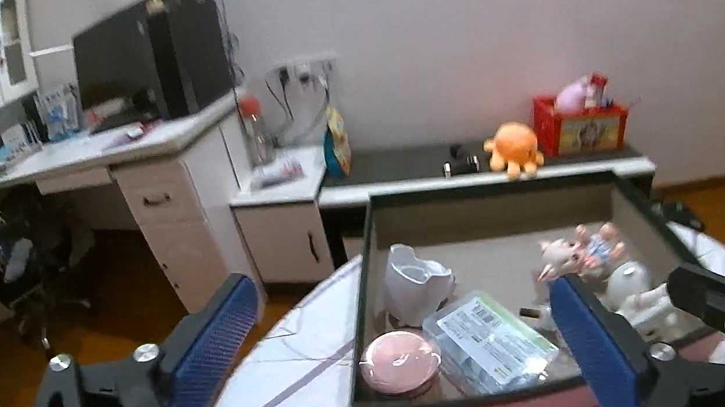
Query: Which horizontal direction in the frame leads the striped cloth @ 293,400 to the doll @ 578,252?
Result: right
Query: Is the white vase @ 414,285 under 0.038 m wide? Reply YES or NO.
Result: NO
Query: In image coordinates, must the monitor @ 118,69 move up or down to reach the striped cloth @ 293,400?
Result: down
Query: which direction in depth does the white vase @ 414,285 travel to get to the monitor @ 118,69: farther from the camera or closer to it?
Result: farther
Query: Tell me whether the doll @ 578,252 has to head closer to the camera or farther from the camera to reach the monitor @ 118,69.
Result: farther
Query: Is the white vase @ 414,285 positioned on the right or on the left of the red box @ 581,128, as seen in the image?
Result: left
Query: Across the image, toward the monitor @ 118,69, which way does the green label @ 491,340 need to go? Left or right?
Result: left
